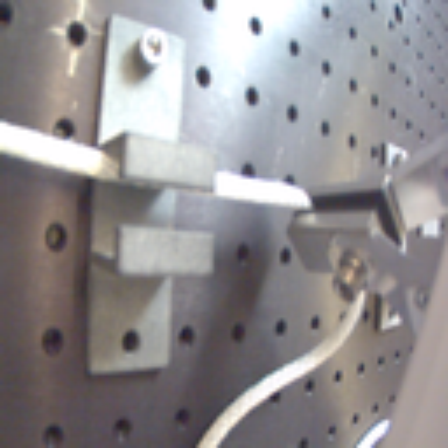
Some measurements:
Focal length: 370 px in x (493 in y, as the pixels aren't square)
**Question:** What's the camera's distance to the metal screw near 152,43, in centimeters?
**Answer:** Its depth is about 11.7 centimeters.

